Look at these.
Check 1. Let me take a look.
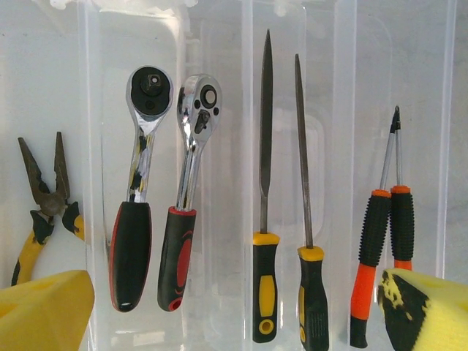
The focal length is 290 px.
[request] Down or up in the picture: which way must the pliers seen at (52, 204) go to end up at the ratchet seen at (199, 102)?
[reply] Up
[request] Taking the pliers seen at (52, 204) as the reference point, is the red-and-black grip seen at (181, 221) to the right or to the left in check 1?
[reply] Right
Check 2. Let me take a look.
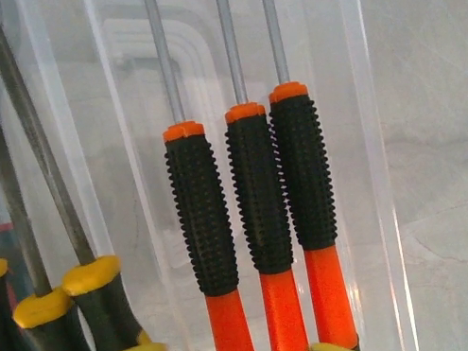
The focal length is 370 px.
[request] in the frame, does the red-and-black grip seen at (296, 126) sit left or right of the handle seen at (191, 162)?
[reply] Right
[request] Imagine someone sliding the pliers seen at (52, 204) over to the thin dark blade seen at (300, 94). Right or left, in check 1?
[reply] Right
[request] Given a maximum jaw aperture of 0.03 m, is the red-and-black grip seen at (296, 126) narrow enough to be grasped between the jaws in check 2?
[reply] Yep
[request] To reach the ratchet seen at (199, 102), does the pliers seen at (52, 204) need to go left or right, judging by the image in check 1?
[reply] Right
